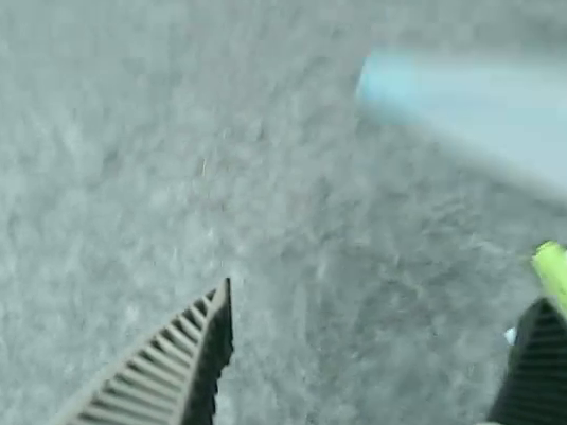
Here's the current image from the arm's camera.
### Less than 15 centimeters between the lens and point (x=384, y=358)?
no

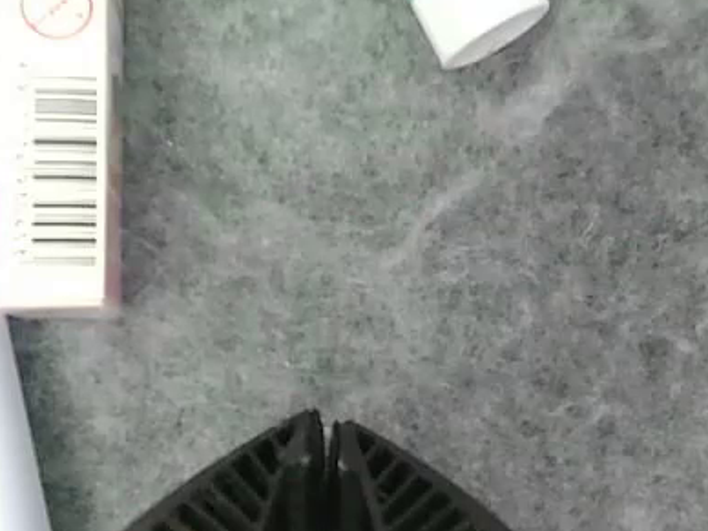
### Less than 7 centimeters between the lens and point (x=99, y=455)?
no

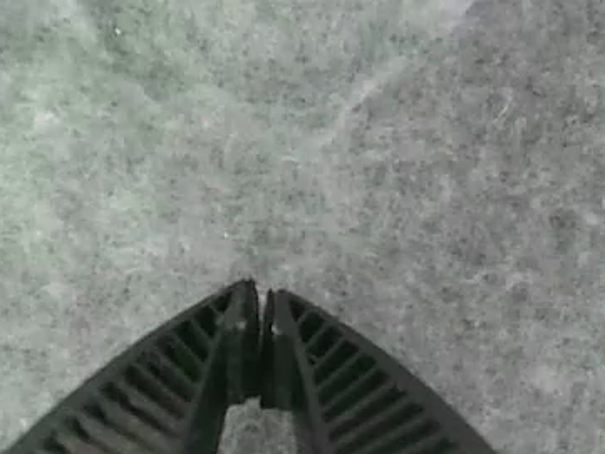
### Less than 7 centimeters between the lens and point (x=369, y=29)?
no

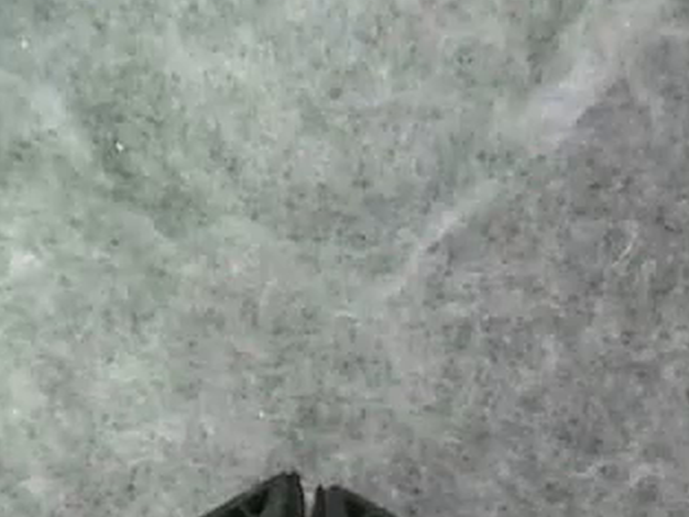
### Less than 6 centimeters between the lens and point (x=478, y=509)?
no

